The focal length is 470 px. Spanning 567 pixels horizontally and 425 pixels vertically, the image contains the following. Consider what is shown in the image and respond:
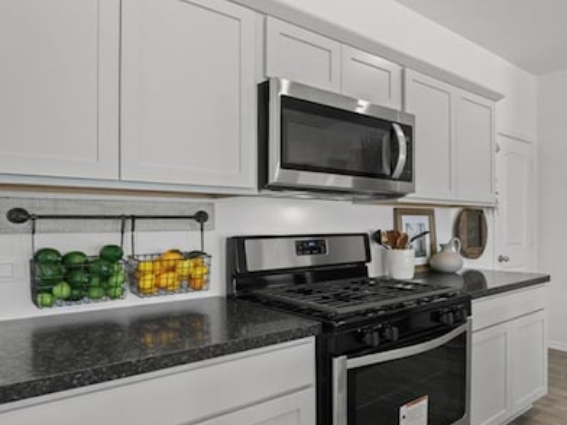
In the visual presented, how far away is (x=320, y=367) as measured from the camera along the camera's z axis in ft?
5.02

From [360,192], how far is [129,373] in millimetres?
1334

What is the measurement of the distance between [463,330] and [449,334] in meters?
0.14

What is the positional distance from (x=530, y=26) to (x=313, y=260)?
7.99ft

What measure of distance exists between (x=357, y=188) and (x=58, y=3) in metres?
1.26

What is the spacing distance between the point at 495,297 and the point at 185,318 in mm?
1577

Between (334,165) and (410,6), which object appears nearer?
(334,165)

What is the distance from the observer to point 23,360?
117 cm

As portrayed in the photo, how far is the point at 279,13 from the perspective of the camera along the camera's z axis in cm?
185

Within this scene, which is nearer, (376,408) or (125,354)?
(125,354)

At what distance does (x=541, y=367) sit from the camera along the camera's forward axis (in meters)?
2.74

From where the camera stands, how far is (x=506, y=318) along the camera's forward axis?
2.41 metres

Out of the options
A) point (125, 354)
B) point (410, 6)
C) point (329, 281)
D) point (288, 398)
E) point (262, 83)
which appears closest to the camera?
point (125, 354)

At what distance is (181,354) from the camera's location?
123cm

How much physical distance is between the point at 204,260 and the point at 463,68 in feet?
8.63

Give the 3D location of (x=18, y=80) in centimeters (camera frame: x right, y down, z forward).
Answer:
(-71, -36, 135)

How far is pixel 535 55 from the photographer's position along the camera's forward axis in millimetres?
3763

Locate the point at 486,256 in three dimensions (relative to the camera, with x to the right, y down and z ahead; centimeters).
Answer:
(160, 35, 358)

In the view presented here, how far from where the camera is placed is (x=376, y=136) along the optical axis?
7.04 ft

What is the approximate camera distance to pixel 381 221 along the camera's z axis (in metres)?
2.75

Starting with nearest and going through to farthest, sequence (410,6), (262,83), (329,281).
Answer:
(262,83) < (329,281) < (410,6)

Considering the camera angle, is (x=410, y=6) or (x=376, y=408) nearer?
(x=376, y=408)

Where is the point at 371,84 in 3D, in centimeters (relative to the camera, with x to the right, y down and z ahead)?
(42, -61, 220)
